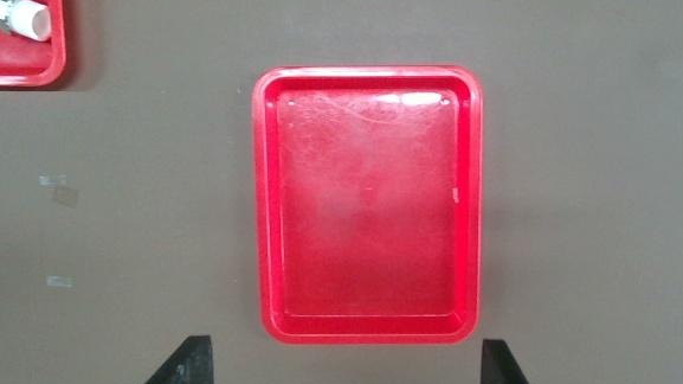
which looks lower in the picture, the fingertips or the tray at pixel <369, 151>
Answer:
The fingertips.
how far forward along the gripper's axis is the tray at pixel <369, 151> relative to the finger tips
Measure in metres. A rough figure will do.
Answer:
About 0.41 metres.
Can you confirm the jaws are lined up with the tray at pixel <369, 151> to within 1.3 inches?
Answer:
Nope.
